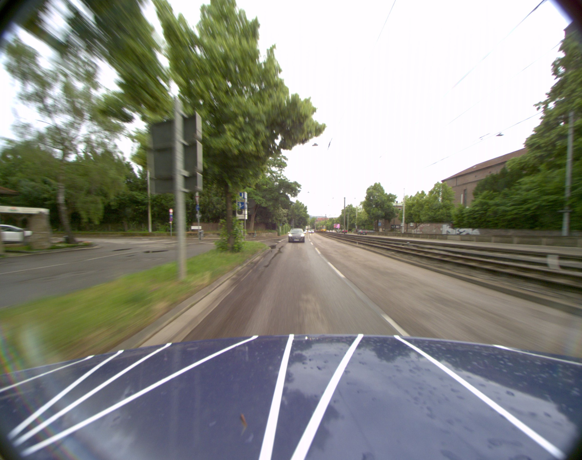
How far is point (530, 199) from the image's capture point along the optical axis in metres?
18.0

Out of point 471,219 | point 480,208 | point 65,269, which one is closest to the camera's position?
point 65,269

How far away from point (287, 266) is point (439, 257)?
7564mm

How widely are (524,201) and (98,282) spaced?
103 feet

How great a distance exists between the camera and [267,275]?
7492 mm

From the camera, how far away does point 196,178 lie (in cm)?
506

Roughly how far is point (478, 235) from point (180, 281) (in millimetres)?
32303

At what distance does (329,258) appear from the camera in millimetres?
11374

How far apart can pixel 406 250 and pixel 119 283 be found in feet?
53.1

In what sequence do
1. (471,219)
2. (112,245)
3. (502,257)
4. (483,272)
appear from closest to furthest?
1. (483,272)
2. (502,257)
3. (112,245)
4. (471,219)

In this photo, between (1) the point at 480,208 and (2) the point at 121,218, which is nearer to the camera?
(1) the point at 480,208

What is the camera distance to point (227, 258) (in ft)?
30.8

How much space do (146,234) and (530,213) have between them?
140ft

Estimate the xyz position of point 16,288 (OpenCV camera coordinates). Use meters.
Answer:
(-7.56, 1.53, 5.60)

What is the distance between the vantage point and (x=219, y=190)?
38.4ft

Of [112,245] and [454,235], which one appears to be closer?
[112,245]

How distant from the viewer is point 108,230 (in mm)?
31940

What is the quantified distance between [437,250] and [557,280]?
7.20m

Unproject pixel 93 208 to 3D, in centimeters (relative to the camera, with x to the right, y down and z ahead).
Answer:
(-1480, -175, 1519)

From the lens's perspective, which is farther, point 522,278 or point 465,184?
point 465,184

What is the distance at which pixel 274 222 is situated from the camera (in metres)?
39.4

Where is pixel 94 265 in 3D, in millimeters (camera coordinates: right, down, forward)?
(-8827, 1474, 9128)

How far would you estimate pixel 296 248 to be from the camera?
54.8ft
